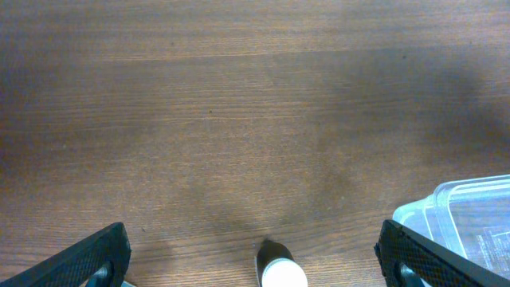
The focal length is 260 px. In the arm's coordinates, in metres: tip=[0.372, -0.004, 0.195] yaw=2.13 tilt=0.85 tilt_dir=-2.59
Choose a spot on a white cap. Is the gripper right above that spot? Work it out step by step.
White cap: at (284, 273)
Going straight down, the gripper lands at: (252, 246)
Offset right in the picture ~ 0.021 m
Offset up in the picture ~ -0.019 m
Picture right, in the arm's axes = (cos(yaw), sin(yaw)) = (cos(2.13), sin(2.13)) = (-0.531, 0.848)
Picture up, in the arm's axes = (-sin(yaw), cos(yaw)) = (-0.848, -0.531)
Move = offset right * picture right + offset up * picture up = 0.021 * (-0.531, 0.848) + (-0.019) * (-0.848, -0.531) = (0.005, 0.028) m
New position = tip + move = (0.372, -0.004) + (0.005, 0.028) = (0.377, 0.024) m
Length of the move = sqrt(0.005**2 + 0.028**2) = 0.028 m
Lined up (within 0.02 m)? 0.028 >= 0.02, so no
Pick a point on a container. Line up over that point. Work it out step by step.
Container: at (459, 218)
Going straight down, the gripper lands at: (252, 246)
Offset right in the picture ~ 0.242 m
Offset up in the picture ~ 0.033 m
Picture right, in the arm's axes = (cos(yaw), sin(yaw)) = (cos(2.13), sin(2.13)) = (-0.531, 0.848)
Picture up, in the arm's axes = (-sin(yaw), cos(yaw)) = (-0.848, -0.531)
Move = offset right * picture right + offset up * picture up = 0.242 * (-0.531, 0.848) + 0.033 * (-0.848, -0.531) = (-0.156, 0.188) m
New position = tip + move = (0.372, -0.004) + (-0.156, 0.188) = (0.216, 0.184) m
Length of the move = sqrt((-0.156)**2 + 0.188**2) = 0.244 m
Lined up to begin with (within 0.02 m)? 0.244 >= 0.02, so no
